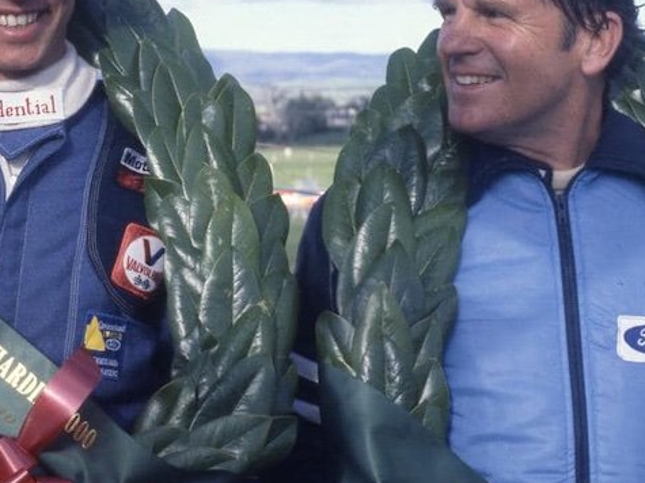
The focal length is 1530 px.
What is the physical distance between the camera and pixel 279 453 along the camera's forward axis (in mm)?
2524

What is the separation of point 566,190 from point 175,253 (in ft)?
2.28

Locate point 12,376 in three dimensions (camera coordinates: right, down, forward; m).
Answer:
(-0.49, 0.21, 2.40)

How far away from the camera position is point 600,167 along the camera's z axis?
8.82 ft

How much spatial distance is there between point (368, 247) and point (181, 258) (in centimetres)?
32

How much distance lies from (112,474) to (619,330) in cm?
86

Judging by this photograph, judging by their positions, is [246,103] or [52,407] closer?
[52,407]

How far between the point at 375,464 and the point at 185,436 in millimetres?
300

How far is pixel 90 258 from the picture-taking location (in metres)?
2.49

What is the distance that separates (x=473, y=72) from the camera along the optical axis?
8.78ft

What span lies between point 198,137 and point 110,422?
0.51m

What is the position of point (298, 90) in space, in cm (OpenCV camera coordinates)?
(-102, -639, 6471)

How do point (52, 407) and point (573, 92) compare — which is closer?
point (52, 407)

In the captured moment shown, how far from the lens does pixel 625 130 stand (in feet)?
9.01

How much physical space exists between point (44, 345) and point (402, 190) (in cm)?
66

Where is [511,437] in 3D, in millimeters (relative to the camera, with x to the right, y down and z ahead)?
(303, 317, 2557)

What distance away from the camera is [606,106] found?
2818mm

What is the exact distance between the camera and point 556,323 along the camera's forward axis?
2.57 metres

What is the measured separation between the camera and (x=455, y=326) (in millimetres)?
2622

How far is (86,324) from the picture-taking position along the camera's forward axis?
2482 millimetres
